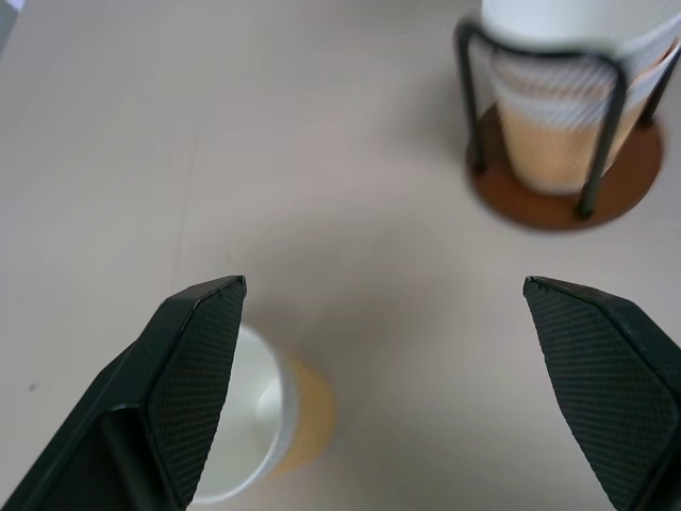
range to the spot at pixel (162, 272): 33 centimetres
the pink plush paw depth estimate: no pink plush paw in this image
